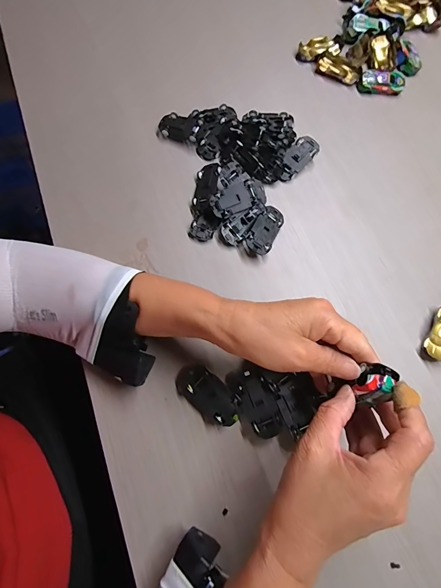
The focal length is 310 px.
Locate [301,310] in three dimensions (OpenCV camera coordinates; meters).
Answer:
(0.062, 0.013, 0.240)

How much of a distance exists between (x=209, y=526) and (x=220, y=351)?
0.160 m

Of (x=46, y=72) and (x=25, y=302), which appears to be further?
(x=46, y=72)

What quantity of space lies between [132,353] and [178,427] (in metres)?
0.092

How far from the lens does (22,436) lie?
367mm

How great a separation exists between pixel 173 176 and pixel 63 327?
0.220m

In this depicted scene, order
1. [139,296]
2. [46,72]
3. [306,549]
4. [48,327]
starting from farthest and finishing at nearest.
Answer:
[46,72] → [48,327] → [139,296] → [306,549]

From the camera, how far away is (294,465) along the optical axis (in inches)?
8.92

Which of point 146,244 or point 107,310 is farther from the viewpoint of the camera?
point 146,244

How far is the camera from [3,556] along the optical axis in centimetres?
29.4

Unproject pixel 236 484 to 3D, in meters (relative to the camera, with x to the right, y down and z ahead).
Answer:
(0.015, 0.182, 0.301)

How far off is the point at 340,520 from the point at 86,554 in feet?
1.339

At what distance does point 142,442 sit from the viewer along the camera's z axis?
31.2 cm

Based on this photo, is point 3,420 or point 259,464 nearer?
point 259,464

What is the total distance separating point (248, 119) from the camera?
402mm

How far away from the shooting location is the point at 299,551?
0.675 feet

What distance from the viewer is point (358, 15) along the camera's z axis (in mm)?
469

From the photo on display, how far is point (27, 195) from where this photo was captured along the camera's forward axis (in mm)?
1120

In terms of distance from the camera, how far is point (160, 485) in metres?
0.303

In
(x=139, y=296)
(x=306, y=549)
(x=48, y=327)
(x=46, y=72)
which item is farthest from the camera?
(x=46, y=72)

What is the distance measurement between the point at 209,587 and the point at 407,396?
20.8cm

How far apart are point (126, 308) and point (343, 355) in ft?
0.601

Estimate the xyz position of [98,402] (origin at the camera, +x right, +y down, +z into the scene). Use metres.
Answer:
(-0.123, 0.110, 0.319)
